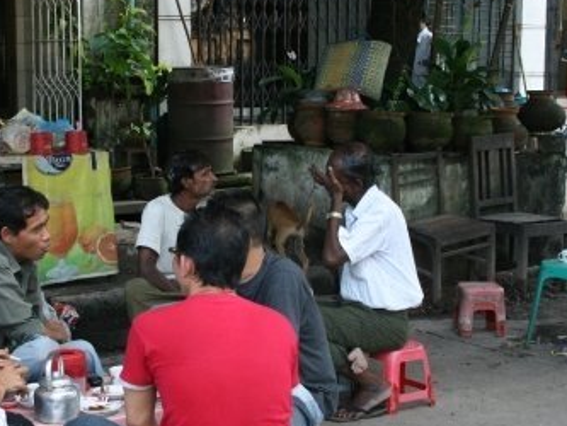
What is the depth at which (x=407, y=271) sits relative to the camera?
18.2ft

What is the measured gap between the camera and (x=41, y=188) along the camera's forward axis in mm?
6750

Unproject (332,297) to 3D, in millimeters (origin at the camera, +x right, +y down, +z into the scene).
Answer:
(250, 429, 5837)

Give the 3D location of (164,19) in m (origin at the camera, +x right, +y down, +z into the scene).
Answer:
(-1.06, -1.72, 10.16)

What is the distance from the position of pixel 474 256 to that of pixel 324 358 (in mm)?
3668

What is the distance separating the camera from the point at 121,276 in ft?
23.6

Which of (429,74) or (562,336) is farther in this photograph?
(429,74)

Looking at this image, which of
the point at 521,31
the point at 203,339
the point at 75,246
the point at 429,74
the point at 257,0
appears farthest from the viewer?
the point at 521,31

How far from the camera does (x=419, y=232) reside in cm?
752

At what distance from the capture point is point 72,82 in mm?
9562

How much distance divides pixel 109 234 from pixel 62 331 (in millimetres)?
2190

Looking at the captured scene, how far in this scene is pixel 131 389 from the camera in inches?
130

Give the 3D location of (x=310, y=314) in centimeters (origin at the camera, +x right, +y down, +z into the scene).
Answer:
(10, 38, 431)

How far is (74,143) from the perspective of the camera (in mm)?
6977

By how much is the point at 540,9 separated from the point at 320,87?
557 centimetres

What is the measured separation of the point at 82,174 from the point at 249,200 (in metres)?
2.37

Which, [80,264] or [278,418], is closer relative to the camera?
[278,418]

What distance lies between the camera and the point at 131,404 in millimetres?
3350

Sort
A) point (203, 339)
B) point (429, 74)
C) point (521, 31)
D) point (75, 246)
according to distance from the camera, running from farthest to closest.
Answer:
point (521, 31), point (429, 74), point (75, 246), point (203, 339)

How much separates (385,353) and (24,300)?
73.9 inches

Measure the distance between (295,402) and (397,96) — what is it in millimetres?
4730

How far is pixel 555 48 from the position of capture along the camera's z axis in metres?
13.5

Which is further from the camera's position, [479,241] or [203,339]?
[479,241]
